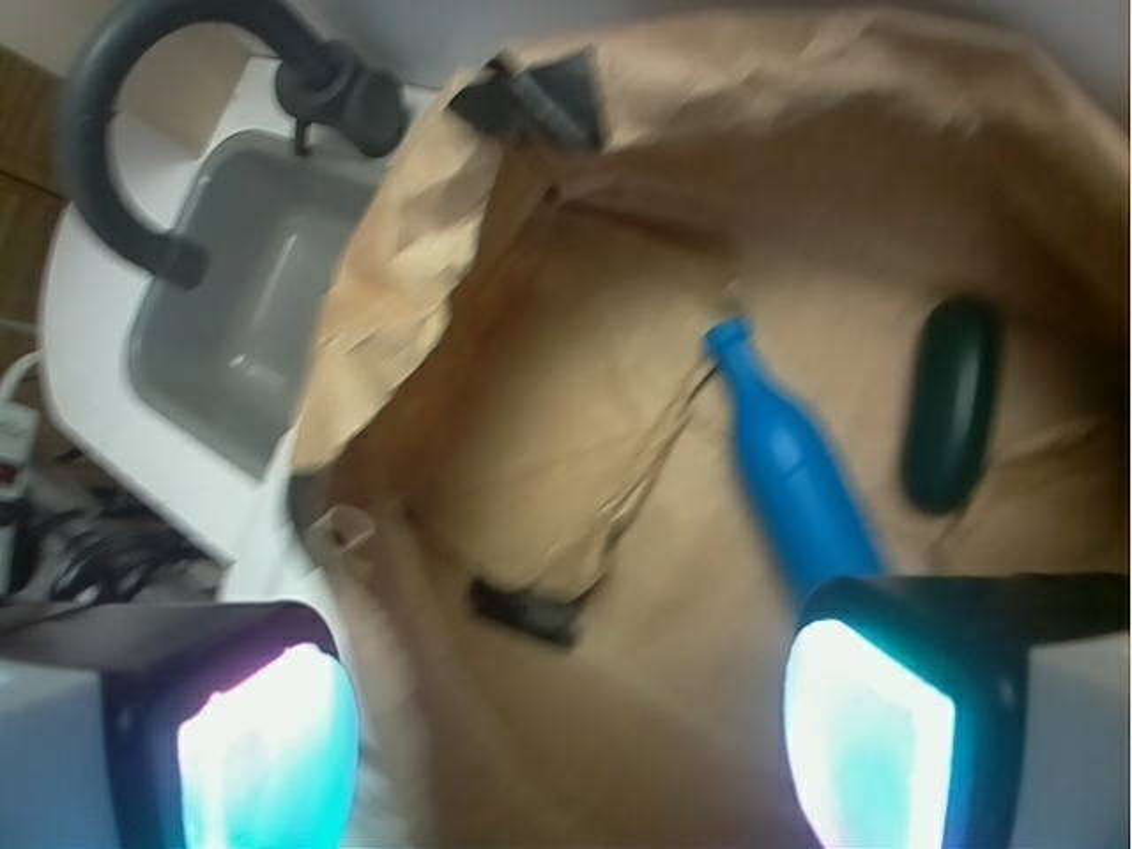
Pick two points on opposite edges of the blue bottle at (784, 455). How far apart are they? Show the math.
Physical span ≈ 2.9 cm
Endpoints: (739, 475), (824, 438)
Span in pixels = √((824 − 739)² + (475 − 438)²) = 93 px
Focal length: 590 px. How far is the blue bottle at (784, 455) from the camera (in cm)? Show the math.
Distance from the camera = focal length × physical span ÷ span in pixels = 590 × 2.9 ÷ 93 = 18.4 cm
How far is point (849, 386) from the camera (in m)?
0.206
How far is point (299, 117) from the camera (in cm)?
29.1
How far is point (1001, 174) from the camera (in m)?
0.140
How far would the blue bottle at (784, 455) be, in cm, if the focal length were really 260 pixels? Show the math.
Distance from the camera = focal length × physical span ÷ span in pixels = 260 × 2.9 ÷ 93 = 8.1 cm
